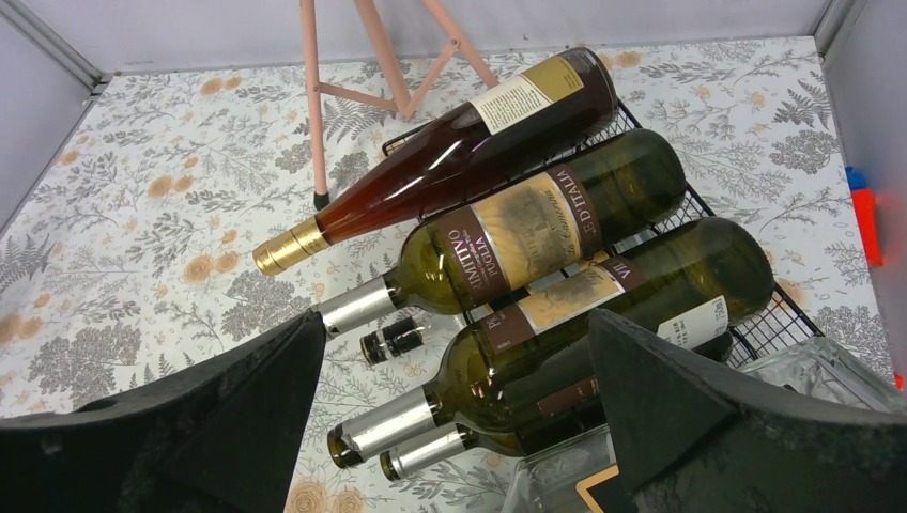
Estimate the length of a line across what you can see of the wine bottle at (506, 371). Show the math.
Real span ≈ 29.1 cm
Edges: (333, 455), (761, 250)
Span in pixels = √((761 - 333)² + (455 - 250)²) = 475 px
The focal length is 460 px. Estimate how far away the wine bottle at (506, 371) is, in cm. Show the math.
Depth = focal length · real span / span in pixels = 460 · 29.1 / 475 = 28.2 cm
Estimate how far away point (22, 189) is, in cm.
75.2
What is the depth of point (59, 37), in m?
0.814
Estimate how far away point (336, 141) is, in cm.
64.0
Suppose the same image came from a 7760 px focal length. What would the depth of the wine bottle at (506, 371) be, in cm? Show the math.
Depth = focal length · real span / span in pixels = 7760 · 29.1 / 475 = 475.4 cm
